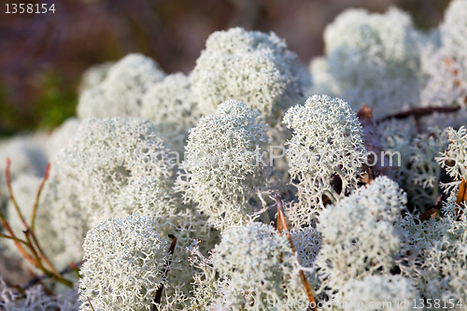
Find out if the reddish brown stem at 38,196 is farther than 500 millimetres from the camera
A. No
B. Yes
A
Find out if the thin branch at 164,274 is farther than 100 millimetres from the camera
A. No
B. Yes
B
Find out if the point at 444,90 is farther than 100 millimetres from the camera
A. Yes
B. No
A
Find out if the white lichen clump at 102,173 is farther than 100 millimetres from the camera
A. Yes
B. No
A
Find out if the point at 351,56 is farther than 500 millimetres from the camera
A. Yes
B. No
B
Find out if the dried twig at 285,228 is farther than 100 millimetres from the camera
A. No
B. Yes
B
